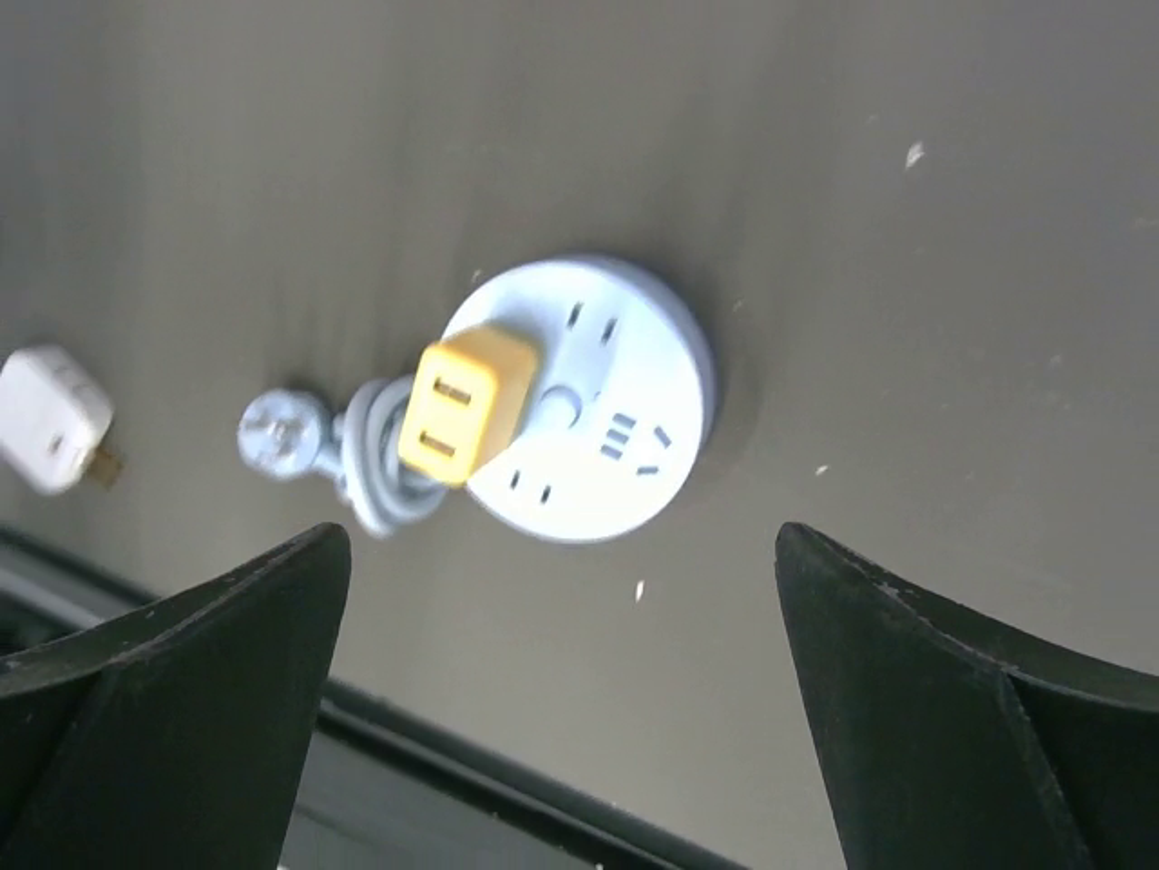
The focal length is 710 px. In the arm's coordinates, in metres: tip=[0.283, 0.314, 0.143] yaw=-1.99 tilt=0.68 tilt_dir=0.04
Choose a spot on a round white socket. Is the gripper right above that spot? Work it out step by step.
Round white socket: at (622, 406)
Where the gripper would land: (663, 427)
Error right in the image ≈ -0.015 m
Error up in the image ≈ 0.006 m
Image right, in the arm's axes = (cos(yaw), sin(yaw)) = (cos(-1.99), sin(-1.99)) = (-0.407, -0.913)
Image up, in the arm's axes = (-sin(yaw), cos(yaw)) = (0.913, -0.407)
Move = error right × image right + error up × image up = -0.015 × (-0.407, -0.913) + 0.006 × (0.913, -0.407) = (0.012, 0.011) m
Goal = tip + move = (0.283, 0.314) + (0.012, 0.011) = (0.295, 0.325) m
Length of the move = √(0.012² + 0.011²) = 0.016 m
Lined up (within 0.02 m)? 0.016 < 0.02, so yes
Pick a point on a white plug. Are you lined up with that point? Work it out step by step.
White plug: at (55, 408)
Where the gripper would land: (663, 427)
Error right in the image ≈ -0.314 m
Error up in the image ≈ -0.024 m (measured in the arm's xy plane; from this camera angle, the point appears above the landing spot)
Image right, in the arm's axes = (cos(yaw), sin(yaw)) = (cos(-1.99), sin(-1.99)) = (-0.407, -0.913)
Image up, in the arm's axes = (-sin(yaw), cos(yaw)) = (0.913, -0.407)
Move = error right × image right + error up × image up = -0.314 × (-0.407, -0.913) + (-0.024) × (0.913, -0.407) = (0.106, 0.296) m
Goal = tip + move = (0.283, 0.314) + (0.106, 0.296) = (0.389, 0.610) m
Length of the move = √(0.106² + 0.296²) = 0.314 m
Lined up (within 0.02 m)? 0.314 ≥ 0.02, so no
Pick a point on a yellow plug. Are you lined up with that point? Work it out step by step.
Yellow plug: at (473, 381)
Where the gripper would land: (663, 427)
Error right in the image ≈ -0.047 m
Error up in the image ≈ 0.020 m
Image right, in the arm's axes = (cos(yaw), sin(yaw)) = (cos(-1.99), sin(-1.99)) = (-0.407, -0.913)
Image up, in the arm's axes = (-sin(yaw), cos(yaw)) = (0.913, -0.407)
Move = error right × image right + error up × image up = -0.047 × (-0.407, -0.913) + 0.020 × (0.913, -0.407) = (0.037, 0.035) m
Goal = tip + move = (0.283, 0.314) + (0.037, 0.035) = (0.320, 0.349) m
Length of the move = √(0.037² + 0.035²) = 0.051 m
Lined up (within 0.02 m)? 0.051 ≥ 0.02, so no
